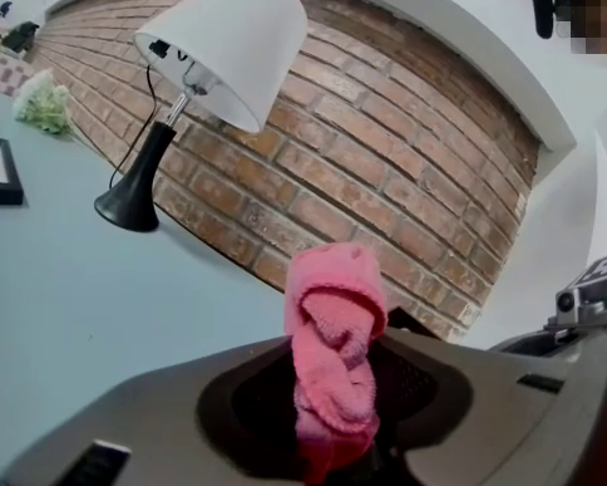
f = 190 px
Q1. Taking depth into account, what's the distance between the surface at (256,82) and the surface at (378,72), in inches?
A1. 11.2 in.

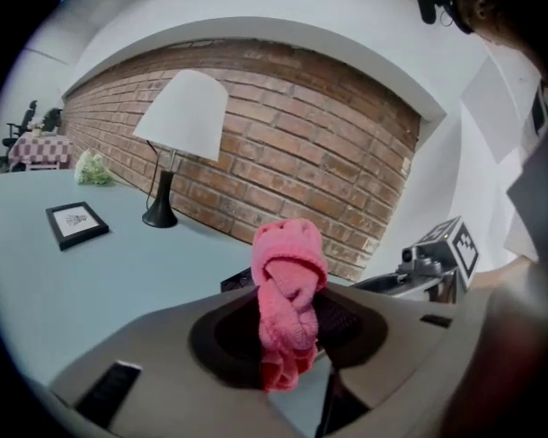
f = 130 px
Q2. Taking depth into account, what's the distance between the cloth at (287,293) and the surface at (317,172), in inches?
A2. 13.8 in.

